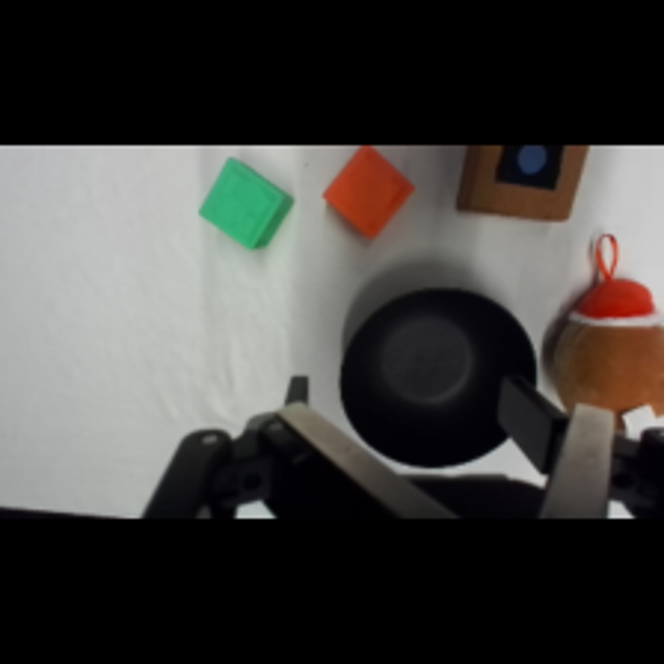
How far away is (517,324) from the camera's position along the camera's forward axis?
30.5 cm

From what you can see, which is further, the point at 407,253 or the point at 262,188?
the point at 407,253

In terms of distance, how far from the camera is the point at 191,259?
37.3 centimetres

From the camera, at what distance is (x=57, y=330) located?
405 mm

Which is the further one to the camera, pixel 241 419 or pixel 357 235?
pixel 241 419

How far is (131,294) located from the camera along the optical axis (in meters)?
0.388

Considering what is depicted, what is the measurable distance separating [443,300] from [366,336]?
8.0 cm

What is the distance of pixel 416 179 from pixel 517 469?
0.339 metres

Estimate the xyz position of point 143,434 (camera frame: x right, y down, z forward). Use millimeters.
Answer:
(-230, 119, 436)

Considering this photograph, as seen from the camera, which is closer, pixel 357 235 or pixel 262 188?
pixel 262 188

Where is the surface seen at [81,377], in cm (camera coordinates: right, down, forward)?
(-29.5, 4.9, 42.0)

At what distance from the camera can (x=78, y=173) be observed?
0.357m

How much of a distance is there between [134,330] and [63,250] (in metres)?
0.108

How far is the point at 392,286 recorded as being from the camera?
1.202ft

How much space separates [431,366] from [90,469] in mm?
442

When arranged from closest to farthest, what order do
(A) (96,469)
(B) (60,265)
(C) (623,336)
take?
(C) (623,336), (B) (60,265), (A) (96,469)

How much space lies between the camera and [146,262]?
377 millimetres

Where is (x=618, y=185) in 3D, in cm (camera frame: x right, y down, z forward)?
(26.0, -13.8, 32.7)

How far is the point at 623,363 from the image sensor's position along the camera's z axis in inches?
11.63

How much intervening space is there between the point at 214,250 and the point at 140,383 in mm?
183

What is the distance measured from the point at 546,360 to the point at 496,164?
0.207 meters

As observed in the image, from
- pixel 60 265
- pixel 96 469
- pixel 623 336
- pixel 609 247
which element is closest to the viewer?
pixel 623 336

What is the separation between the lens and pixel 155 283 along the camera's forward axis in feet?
1.255
